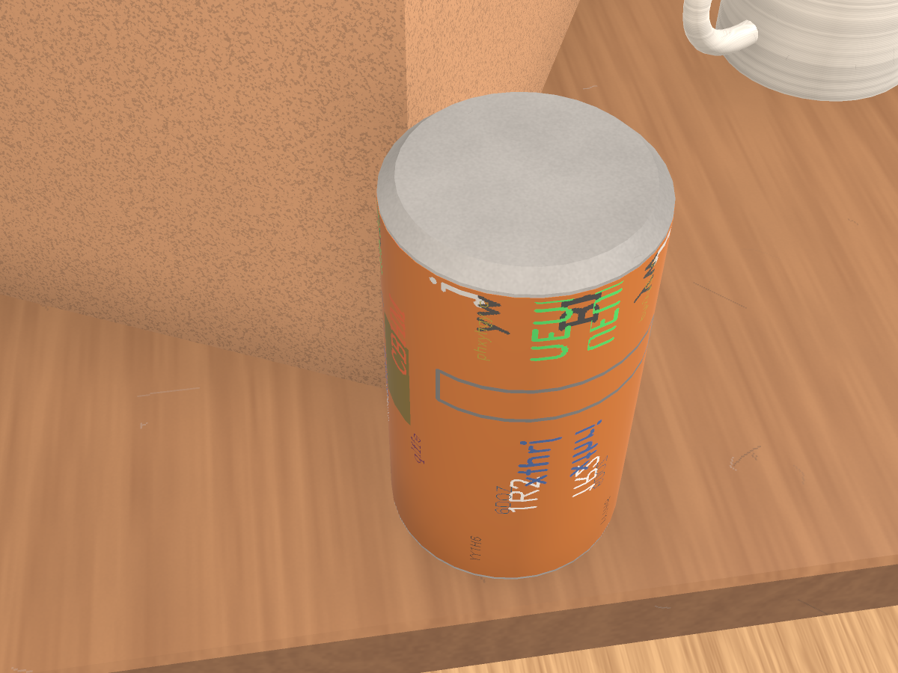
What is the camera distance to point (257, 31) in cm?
28.7

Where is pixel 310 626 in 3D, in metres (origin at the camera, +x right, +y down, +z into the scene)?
(-0.037, 0.079, 0.323)

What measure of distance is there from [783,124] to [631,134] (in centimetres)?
21.9

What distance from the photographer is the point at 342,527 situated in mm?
343

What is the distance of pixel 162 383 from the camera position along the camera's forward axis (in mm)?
378

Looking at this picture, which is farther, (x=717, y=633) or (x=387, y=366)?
(x=717, y=633)

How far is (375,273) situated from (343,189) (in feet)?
0.100

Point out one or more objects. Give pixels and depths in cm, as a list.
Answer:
- can (516,323): 24.9 cm

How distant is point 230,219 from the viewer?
34.0 cm

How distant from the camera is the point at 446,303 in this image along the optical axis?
0.252 m

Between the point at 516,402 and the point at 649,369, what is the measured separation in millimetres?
124

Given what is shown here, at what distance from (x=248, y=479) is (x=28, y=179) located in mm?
111

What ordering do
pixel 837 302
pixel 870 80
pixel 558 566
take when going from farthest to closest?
pixel 870 80, pixel 837 302, pixel 558 566

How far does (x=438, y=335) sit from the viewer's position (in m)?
0.261

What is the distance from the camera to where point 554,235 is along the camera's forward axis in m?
0.248

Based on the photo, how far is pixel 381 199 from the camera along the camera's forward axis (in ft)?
0.854

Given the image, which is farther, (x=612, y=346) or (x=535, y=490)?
(x=535, y=490)

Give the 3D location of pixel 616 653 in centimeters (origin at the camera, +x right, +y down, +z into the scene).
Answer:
(14.7, 27.9, 104.9)
